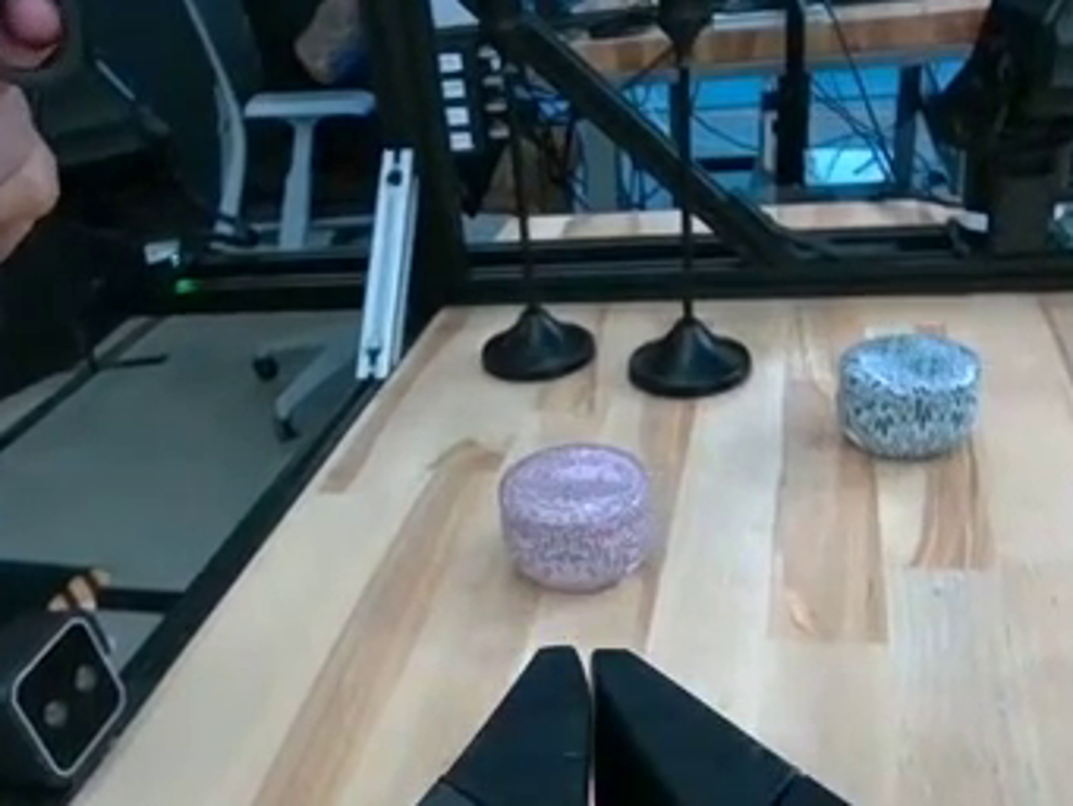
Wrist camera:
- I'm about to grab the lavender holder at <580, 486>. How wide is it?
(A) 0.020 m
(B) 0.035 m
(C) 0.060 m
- (C) 0.060 m
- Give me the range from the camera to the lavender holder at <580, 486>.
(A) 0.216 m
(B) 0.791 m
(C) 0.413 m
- (C) 0.413 m
